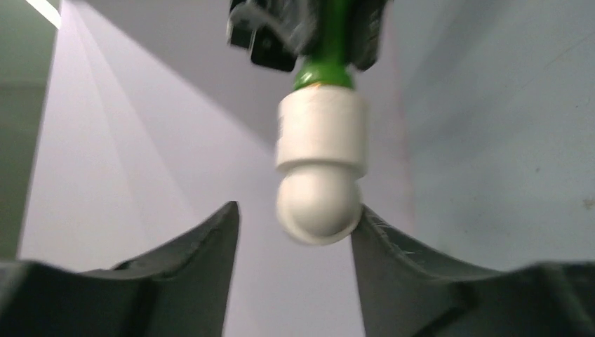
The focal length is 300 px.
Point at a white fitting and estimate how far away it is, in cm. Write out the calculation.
Position in the image: (323, 111)
Edges: (319, 244), (323, 86)
Size in pixels = sqrt((323 - 319)^2 + (244 - 86)^2) = 158 px
Actual size ≈ 5.8 cm
Distance = focal length * actual size / size in pixels = 300 * 5.8 / 158 = 11.0 cm
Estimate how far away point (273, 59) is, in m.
0.264
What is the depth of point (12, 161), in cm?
82.6
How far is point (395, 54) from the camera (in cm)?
84.2
